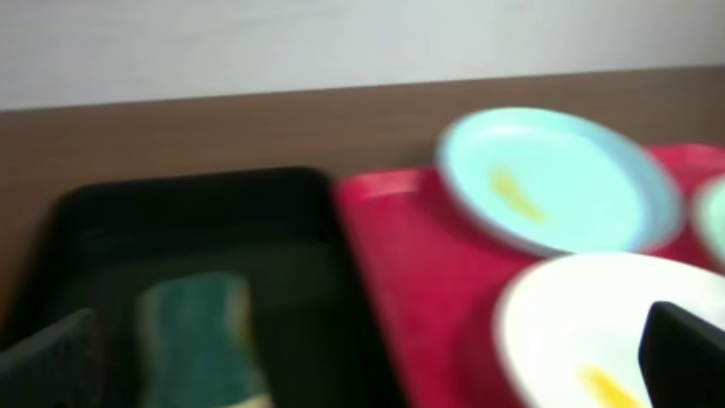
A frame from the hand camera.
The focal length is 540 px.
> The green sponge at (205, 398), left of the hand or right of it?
left
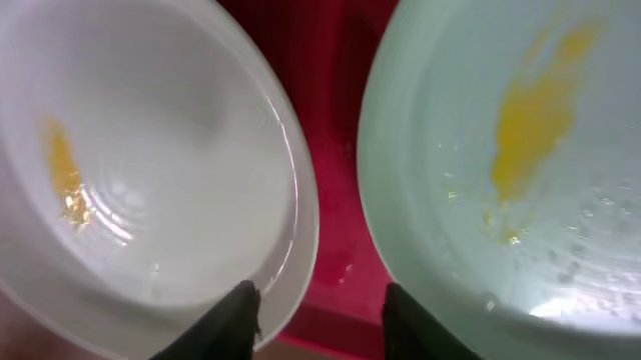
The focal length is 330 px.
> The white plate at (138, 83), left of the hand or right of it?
left
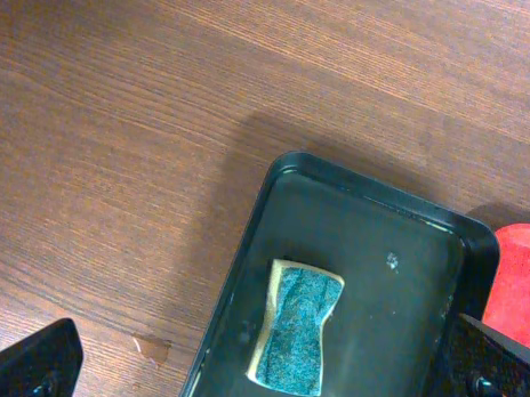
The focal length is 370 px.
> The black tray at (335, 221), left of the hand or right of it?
right
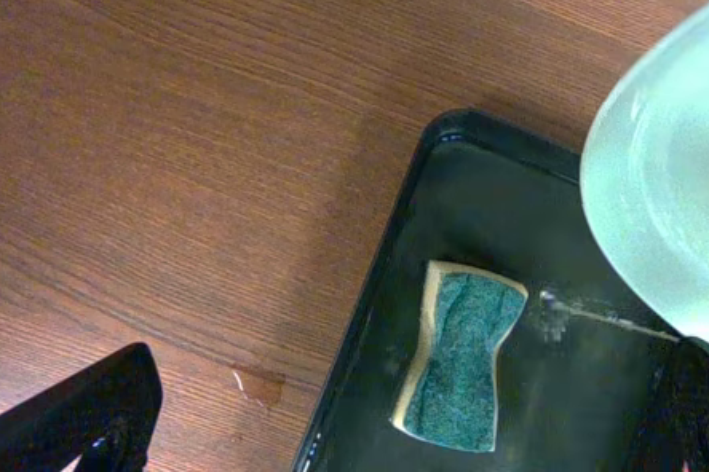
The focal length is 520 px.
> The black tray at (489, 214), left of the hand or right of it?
right
